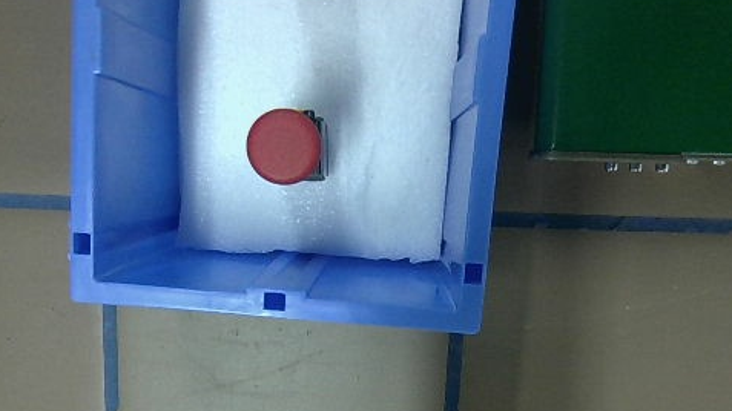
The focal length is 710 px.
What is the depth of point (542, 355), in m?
0.488
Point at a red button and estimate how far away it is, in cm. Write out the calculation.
Position in the image: (284, 137)
Opposite edges: (284, 109), (284, 184)
Size in pixels = 184 - 109 = 75 px
True size ≈ 3.7 cm
Distance from the camera = focal length * true size / size in pixels = 710 * 3.7 / 75 = 35.0 cm
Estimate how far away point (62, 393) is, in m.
0.502
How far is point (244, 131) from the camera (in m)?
0.433
